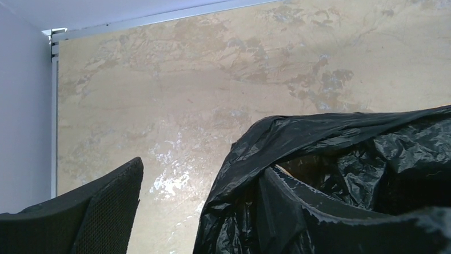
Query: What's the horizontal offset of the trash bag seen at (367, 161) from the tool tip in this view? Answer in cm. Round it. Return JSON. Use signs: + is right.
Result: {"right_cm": 10}
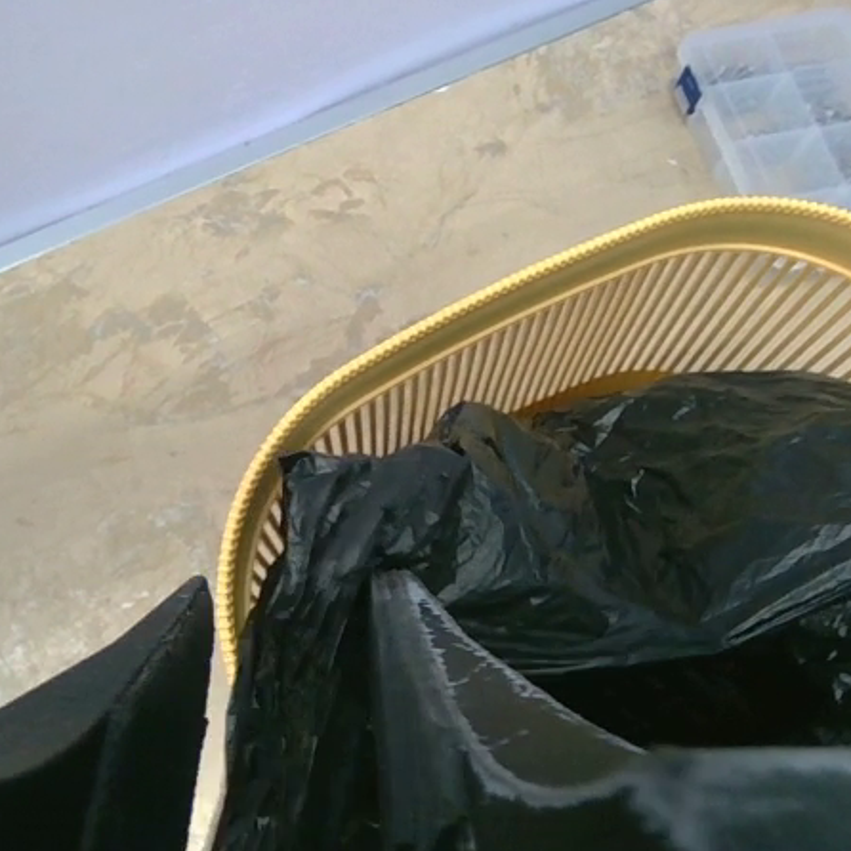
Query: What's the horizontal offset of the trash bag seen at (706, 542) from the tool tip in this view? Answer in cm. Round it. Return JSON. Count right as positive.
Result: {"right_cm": 9}
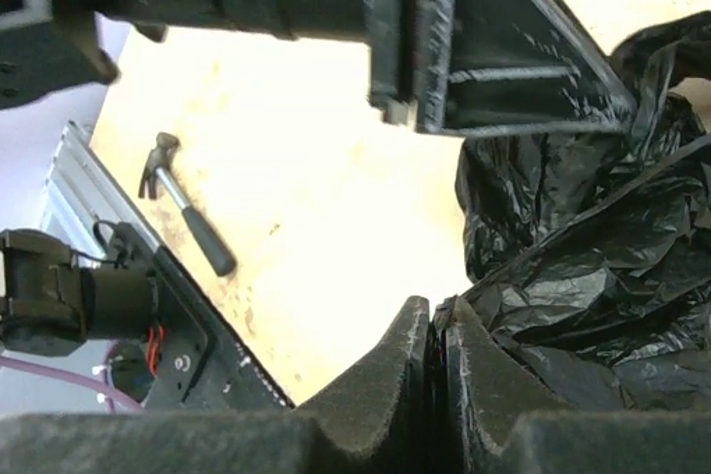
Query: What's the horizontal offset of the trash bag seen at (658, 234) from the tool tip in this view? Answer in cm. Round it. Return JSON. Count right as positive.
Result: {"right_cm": 8}
